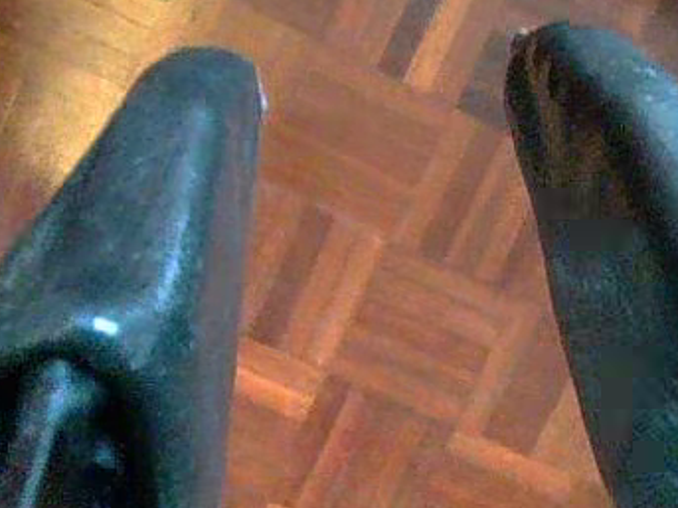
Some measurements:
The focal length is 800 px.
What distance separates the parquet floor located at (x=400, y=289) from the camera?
68.5 centimeters.

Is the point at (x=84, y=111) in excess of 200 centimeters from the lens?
No.

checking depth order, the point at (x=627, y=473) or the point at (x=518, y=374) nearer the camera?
The point at (x=627, y=473).

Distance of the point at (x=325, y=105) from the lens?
65.7 centimeters.

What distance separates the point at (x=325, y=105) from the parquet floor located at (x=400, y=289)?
16.9 centimeters.

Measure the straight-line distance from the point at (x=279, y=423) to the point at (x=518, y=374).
21.3 centimeters.

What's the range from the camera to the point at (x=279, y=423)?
70.0 centimeters.

